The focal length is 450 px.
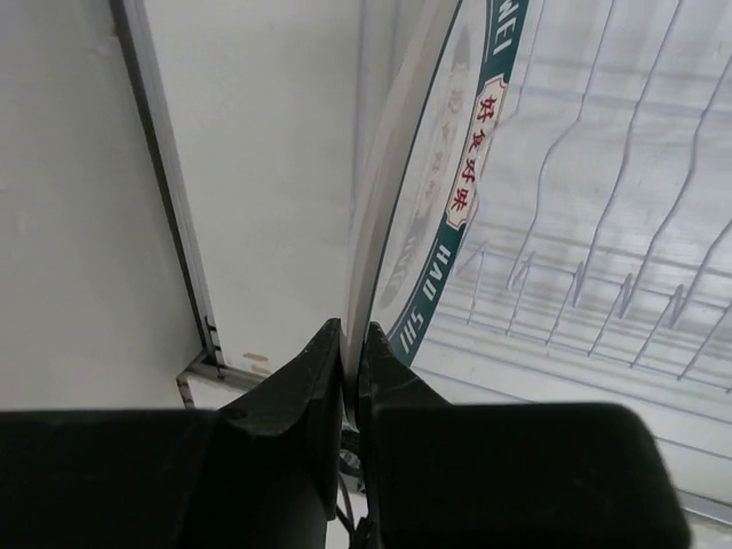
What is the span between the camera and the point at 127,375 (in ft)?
1.568

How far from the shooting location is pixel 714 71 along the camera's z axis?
0.780 ft

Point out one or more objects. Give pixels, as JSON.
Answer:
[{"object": "metal rail", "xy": [172, 195]}, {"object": "green-rimmed white plate", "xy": [440, 195]}, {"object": "pale wire dish rack", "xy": [617, 229]}]

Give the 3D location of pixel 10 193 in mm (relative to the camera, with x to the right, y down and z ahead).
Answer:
(-271, -66, 335)

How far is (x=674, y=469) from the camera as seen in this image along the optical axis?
0.382 meters

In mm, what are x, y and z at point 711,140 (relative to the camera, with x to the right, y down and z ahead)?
(196, -81, 253)

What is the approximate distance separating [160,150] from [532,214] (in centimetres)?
36.2

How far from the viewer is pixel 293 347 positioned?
463 millimetres

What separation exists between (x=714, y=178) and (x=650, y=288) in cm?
8.1

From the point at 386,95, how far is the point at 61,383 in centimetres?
37.7

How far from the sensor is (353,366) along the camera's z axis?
114 mm

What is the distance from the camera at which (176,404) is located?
572 mm

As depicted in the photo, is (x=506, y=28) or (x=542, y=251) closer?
(x=506, y=28)

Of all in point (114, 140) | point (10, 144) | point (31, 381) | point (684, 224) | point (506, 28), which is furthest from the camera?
point (114, 140)

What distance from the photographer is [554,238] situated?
1.029 ft

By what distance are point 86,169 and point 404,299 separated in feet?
1.146

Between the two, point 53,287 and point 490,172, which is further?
point 53,287

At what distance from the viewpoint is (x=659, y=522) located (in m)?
0.029
